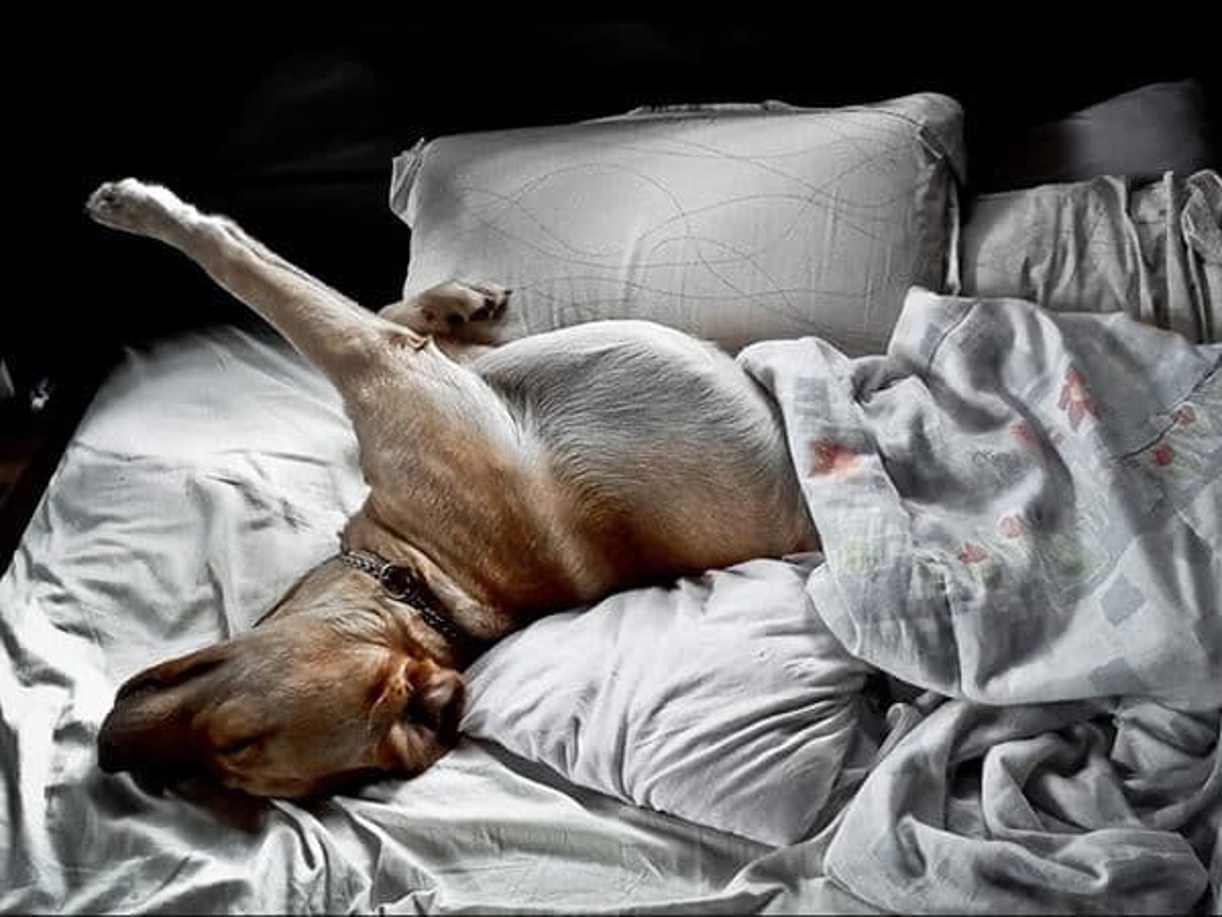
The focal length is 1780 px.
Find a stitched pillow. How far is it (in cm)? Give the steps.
Location: (697, 217)
Edge pixels: (404, 221), (954, 212)
Apparent span = √((954 - 404)² + (221 - 212)²) = 550 px
True span ≈ 62.0 cm
Distance = focal length · true span / apparent span = 1780 · 62.0 / 550 = 200.7 cm
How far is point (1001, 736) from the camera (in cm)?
166.5
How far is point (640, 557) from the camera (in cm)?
187.2
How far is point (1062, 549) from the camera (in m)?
1.72
